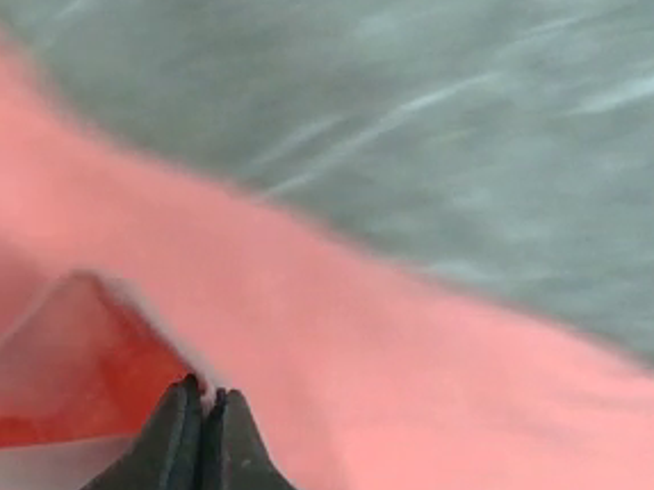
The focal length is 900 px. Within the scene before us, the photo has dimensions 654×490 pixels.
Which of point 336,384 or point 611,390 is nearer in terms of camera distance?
point 336,384

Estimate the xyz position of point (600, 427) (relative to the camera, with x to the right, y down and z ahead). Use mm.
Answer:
(119, 81, 399)

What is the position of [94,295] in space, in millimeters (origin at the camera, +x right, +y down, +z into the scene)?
(-68, 15, 257)

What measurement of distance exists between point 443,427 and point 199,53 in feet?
0.580

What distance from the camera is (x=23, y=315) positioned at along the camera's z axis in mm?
247

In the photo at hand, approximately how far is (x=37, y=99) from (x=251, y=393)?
12.0 centimetres

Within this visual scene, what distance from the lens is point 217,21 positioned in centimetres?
26.6

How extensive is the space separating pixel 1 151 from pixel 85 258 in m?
0.039

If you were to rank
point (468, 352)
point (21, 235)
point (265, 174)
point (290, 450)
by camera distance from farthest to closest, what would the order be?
point (468, 352) > point (290, 450) > point (265, 174) > point (21, 235)

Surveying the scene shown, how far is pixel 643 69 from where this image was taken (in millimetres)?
361

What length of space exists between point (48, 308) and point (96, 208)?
0.106 ft

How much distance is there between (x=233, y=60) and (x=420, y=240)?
3.90 inches

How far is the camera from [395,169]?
0.314 meters

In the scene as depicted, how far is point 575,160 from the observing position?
0.356 m

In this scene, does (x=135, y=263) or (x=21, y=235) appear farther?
(x=135, y=263)

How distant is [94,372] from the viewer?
25.5cm

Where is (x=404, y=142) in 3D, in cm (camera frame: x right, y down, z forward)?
(2.6, -3.5, 31.2)

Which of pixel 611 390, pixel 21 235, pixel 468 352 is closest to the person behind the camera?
pixel 21 235

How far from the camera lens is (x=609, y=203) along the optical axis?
372 millimetres

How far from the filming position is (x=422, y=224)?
1.070 feet

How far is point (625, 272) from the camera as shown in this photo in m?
0.388

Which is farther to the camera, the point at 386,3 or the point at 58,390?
the point at 386,3

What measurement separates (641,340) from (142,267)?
0.241 metres
